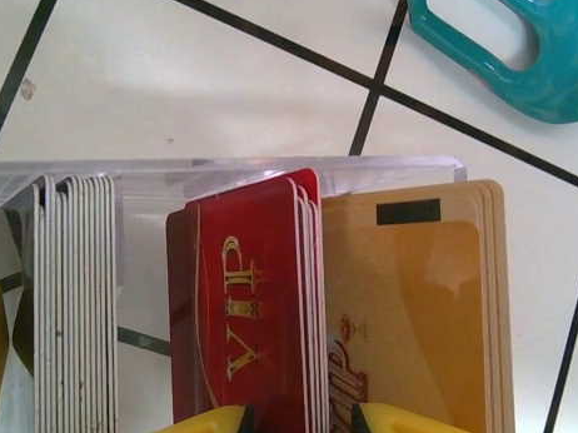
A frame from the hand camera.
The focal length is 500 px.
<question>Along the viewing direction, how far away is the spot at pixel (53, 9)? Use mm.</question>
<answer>144 mm</answer>
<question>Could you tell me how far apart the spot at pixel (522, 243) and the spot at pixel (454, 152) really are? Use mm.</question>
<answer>41 mm</answer>
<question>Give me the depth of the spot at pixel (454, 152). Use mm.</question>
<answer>170 mm</answer>
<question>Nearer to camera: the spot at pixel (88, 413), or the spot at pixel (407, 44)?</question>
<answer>the spot at pixel (88, 413)</answer>
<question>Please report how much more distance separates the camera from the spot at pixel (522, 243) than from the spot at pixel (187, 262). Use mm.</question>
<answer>66 mm</answer>
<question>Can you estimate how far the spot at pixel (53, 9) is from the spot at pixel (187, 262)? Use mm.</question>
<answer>90 mm</answer>
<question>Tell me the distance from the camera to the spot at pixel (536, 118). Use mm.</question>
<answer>173 mm</answer>
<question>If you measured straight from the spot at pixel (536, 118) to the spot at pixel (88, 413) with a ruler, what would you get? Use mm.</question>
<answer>165 mm</answer>
